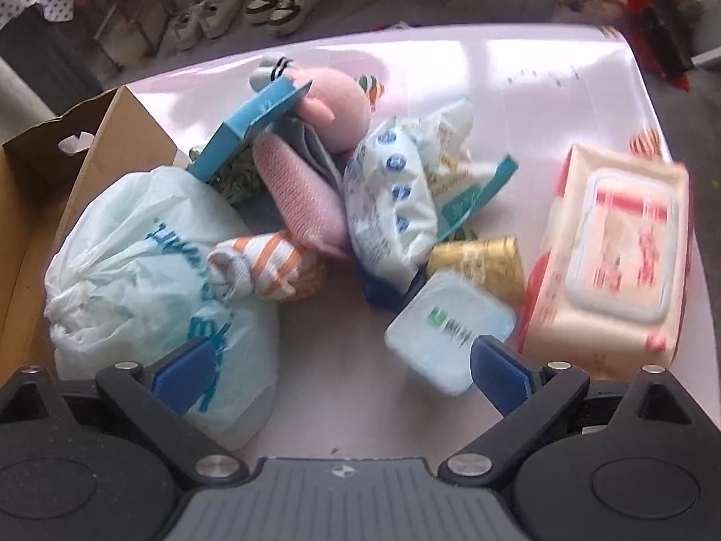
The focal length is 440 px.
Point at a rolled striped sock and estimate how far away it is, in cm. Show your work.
Location: (266, 271)
Endpoints: (261, 234), (272, 301)
Apparent span = √((272 - 261)² + (301 - 234)²) = 68 px
True span ≈ 4.4 cm
Depth = focal length × true span / apparent span = 440 × 4.4 / 68 = 28.5 cm
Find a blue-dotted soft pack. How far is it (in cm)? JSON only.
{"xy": [399, 201], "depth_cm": 28.3}
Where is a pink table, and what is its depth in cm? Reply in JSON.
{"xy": [550, 74], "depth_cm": 39.5}
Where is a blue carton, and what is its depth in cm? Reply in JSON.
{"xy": [255, 120], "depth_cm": 28.6}
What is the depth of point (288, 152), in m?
0.310
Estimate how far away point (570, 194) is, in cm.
28.8
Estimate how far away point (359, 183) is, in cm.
31.0
